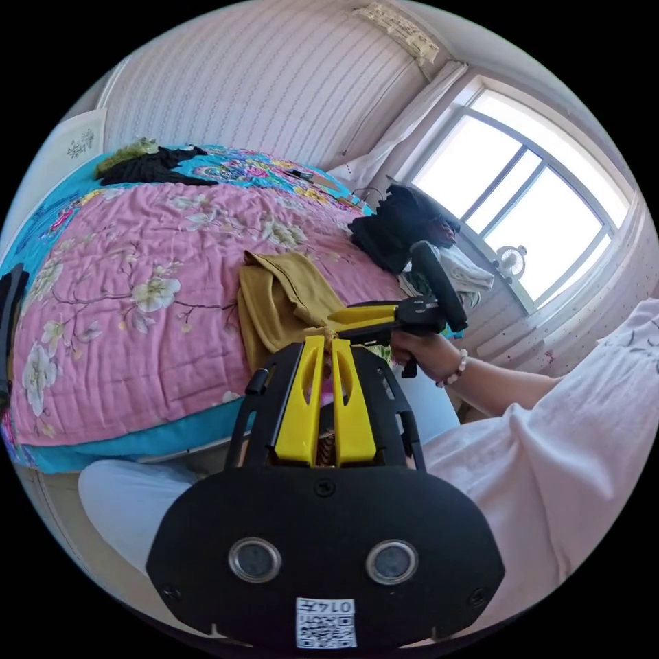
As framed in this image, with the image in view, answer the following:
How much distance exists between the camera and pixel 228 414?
289mm

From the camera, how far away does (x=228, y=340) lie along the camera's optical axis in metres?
0.35

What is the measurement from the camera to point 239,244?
19.01 inches

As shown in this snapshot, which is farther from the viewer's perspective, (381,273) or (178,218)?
(381,273)

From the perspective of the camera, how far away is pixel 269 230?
601mm

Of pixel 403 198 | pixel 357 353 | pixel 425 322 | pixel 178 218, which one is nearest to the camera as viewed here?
pixel 357 353

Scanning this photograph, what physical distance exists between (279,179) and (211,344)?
1238 mm

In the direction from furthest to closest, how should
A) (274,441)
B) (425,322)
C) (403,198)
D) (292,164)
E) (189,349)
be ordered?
(292,164) → (403,198) → (189,349) → (425,322) → (274,441)

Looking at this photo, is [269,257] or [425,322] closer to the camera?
[425,322]

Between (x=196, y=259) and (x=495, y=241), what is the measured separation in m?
2.36

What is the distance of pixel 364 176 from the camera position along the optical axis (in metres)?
1.91

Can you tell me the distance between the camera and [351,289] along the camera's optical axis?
598mm

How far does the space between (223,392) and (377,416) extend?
1.032 ft

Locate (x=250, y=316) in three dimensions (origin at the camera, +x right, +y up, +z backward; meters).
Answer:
(-0.174, 0.039, -0.380)

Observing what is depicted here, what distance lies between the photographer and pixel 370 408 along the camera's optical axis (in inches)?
3.00

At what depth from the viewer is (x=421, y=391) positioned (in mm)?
437

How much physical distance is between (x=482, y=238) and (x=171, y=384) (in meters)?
2.44

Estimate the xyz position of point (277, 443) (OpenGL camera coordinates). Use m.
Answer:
(-0.020, -0.039, -0.062)

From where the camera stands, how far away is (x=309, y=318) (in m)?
0.43

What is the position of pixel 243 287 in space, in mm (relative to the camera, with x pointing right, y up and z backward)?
(-203, 107, -399)

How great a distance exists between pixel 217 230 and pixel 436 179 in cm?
248.8

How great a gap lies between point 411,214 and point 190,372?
35.31 inches

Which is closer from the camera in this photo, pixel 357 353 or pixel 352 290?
pixel 357 353
